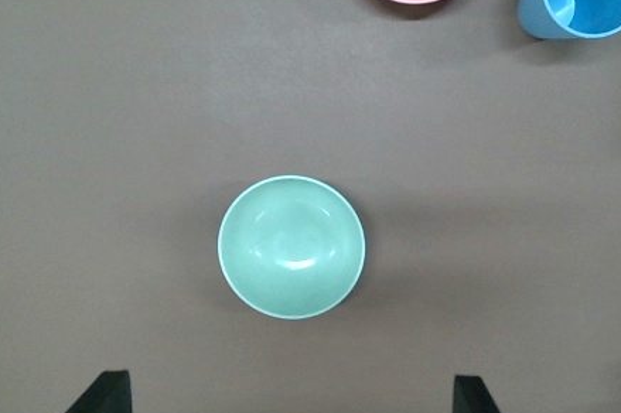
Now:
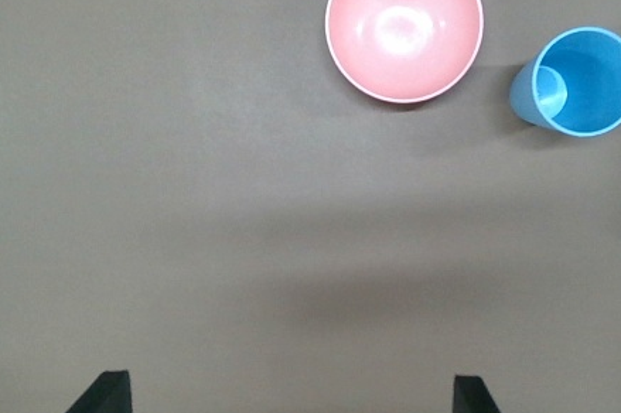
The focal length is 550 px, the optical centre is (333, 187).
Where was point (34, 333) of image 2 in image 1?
[34, 227]
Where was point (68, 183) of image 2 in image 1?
[72, 78]
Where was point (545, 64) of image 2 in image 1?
out of view
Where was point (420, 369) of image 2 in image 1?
[414, 280]
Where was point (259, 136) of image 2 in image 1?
[265, 38]
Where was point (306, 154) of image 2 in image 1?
[311, 59]
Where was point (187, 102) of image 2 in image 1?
[194, 0]
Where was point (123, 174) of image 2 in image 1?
[127, 71]
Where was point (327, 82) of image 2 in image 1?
out of view
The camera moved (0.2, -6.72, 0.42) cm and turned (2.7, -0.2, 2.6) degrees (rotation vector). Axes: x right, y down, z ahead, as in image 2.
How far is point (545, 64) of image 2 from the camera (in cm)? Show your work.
In image 1: out of view, so can't triangulate
Depth by eye ~ 51.6 cm
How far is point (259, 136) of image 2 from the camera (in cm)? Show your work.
In image 1: (265, 38)
Lens distortion: small
With the camera's turn undone = (265, 38) rotated by (-2.7, 0.2, -2.6) degrees = (262, 69)
Parallax in y = 69 - 136 = -67 px
Pixels from centre = 69 - 187 = -118 px
Depth = (focal length * move down - pixels from centre * move ahead) / parallax = (550 * (-6.72) - (-118) * 0.42) / (-67) = (-3696 - (-49.56)) / (-67) = -3646.44 / (-67) = 54.4 cm
